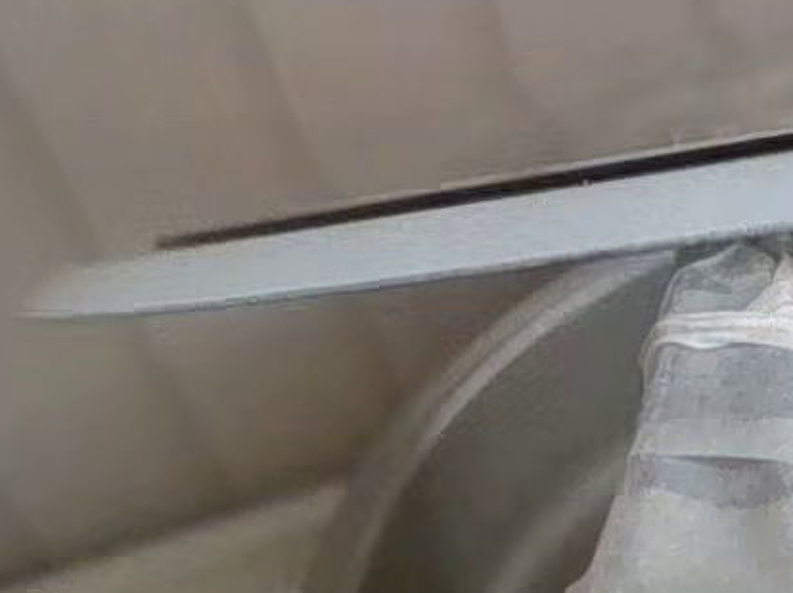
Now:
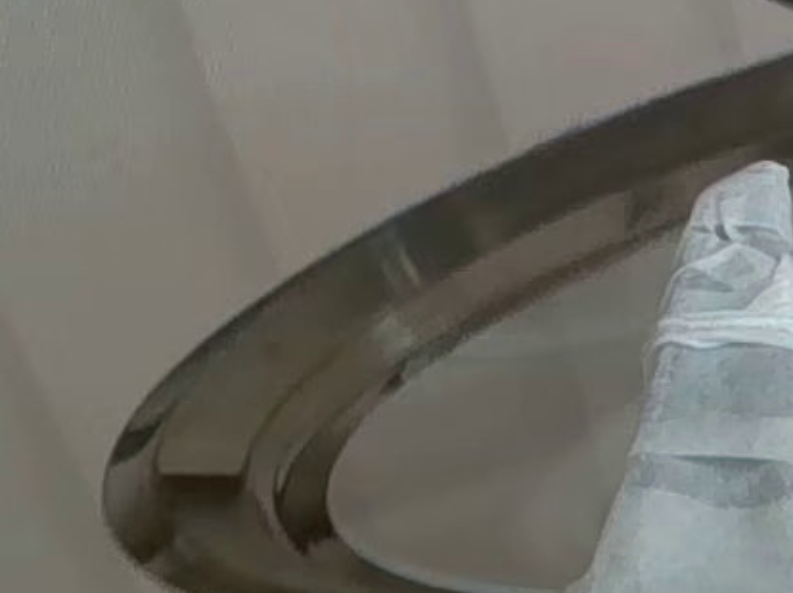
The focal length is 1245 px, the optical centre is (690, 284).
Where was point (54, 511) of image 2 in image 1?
out of view
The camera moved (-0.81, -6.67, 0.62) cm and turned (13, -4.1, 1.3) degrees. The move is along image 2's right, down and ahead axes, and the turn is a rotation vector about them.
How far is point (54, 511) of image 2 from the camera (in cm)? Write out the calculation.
In image 1: out of view, so can't triangulate
Estimated depth ≈ 34.7 cm
